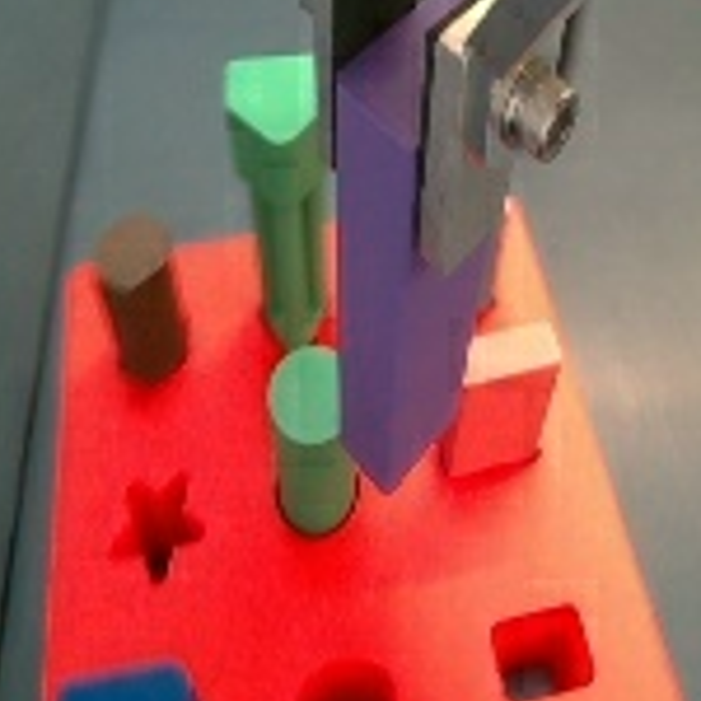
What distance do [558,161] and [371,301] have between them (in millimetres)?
348

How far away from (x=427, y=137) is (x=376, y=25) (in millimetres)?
26

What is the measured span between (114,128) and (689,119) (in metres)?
0.388

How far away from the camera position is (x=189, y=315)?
35.0cm

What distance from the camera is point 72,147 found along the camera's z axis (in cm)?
47.0

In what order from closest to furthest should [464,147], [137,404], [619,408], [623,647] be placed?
1. [464,147]
2. [623,647]
3. [137,404]
4. [619,408]

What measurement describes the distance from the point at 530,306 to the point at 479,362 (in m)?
0.089

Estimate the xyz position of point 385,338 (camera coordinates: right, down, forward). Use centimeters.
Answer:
(0.8, -0.2, 16.5)

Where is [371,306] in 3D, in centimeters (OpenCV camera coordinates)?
(0.5, -0.7, 16.2)

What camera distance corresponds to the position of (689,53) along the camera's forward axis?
1.714 feet

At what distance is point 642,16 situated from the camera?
1.784 feet

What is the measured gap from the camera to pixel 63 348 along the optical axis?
1.321 feet

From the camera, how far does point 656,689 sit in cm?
27.0

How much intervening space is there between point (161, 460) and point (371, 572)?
0.097m

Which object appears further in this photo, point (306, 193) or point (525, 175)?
point (525, 175)

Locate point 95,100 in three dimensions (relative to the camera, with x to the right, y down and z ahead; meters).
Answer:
(-0.175, -0.130, 0.501)

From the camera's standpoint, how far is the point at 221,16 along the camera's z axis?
544mm

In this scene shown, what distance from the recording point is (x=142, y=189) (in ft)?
1.512

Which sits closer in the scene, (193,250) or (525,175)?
(193,250)

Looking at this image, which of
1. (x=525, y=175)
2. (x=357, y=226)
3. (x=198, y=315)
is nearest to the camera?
(x=357, y=226)

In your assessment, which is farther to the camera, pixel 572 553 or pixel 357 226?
pixel 572 553

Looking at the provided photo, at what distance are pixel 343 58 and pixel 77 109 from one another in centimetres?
40.1

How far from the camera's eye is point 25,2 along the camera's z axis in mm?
479
